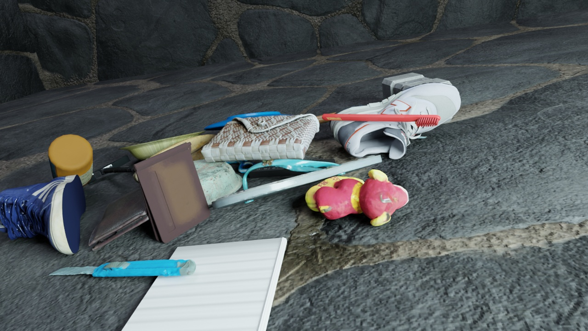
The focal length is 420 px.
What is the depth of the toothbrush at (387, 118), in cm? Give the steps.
Edges: (320, 118), (439, 121)
Physical size parallel to the image plane ≈ 19.8 cm
Size in pixels = sqrt((439 - 320)^2 + (121 - 118)^2) = 119 px
Depth = focal length * physical size / size in pixels = 420 * 19.8 / 119 = 69.9 cm
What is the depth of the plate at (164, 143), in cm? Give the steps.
Edges: (121, 149), (203, 132)
Physical size parallel to the image plane ≈ 18.0 cm
Size in pixels = sqrt((203 - 121)^2 + (149 - 132)^2) = 84 px
Depth = focal length * physical size / size in pixels = 420 * 18.0 / 84 = 90.0 cm
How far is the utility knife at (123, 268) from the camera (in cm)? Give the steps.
Edges: (60, 268), (195, 268)
Physical size parallel to the image plane ≈ 16.2 cm
Size in pixels = 195 - 60 = 135 px
Depth = focal length * physical size / size in pixels = 420 * 16.2 / 135 = 50.4 cm
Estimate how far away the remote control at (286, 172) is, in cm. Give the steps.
Edges: (248, 177), (335, 160)
Physical size parallel to the image plane ≈ 15.3 cm
Size in pixels = sqrt((335 - 248)^2 + (177 - 160)^2) = 89 px
Depth = focal length * physical size / size in pixels = 420 * 15.3 / 89 = 72.2 cm
